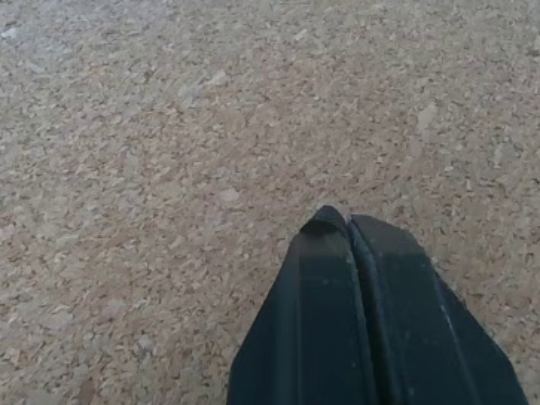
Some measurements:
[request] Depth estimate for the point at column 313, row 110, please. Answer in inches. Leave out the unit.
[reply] 5.1
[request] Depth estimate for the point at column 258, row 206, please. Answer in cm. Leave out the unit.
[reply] 11.4
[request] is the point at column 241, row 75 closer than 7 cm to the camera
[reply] no
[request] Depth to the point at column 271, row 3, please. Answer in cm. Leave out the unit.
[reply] 15.6
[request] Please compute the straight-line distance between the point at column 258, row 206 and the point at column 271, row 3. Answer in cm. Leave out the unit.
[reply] 6.9
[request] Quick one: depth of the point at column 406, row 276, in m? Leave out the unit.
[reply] 0.078
